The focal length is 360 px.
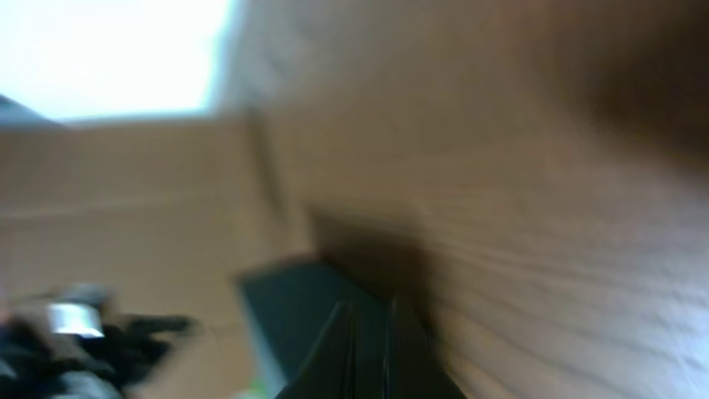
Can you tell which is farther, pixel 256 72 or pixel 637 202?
pixel 256 72

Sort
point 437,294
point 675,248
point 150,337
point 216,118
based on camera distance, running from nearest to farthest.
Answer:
point 675,248 < point 437,294 < point 150,337 < point 216,118

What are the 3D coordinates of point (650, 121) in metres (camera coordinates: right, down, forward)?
(0.071, -0.018, 0.085)

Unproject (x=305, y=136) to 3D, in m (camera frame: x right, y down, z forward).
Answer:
(-0.040, -0.053, 0.314)

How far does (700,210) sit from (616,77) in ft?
0.119

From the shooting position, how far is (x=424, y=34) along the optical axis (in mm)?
148

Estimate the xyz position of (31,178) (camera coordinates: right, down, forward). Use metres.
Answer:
(-0.762, -0.045, 0.848)

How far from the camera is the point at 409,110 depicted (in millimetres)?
170

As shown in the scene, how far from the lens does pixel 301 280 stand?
1.005ft

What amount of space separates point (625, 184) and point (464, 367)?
0.408 ft

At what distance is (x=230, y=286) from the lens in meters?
1.037

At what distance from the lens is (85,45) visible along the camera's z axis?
19.39 inches

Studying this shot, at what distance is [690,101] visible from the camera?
7.8cm

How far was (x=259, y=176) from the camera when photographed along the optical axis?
0.554m

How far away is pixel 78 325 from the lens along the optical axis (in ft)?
1.226

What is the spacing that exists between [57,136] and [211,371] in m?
0.740

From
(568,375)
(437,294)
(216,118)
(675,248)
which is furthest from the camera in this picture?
(216,118)

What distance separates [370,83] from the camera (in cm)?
19.5

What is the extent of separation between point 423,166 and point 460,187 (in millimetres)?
25

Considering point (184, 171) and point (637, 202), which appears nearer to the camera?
point (637, 202)

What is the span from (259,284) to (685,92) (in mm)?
300

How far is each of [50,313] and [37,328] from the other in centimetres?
3.0

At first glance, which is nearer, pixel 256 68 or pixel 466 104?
pixel 466 104
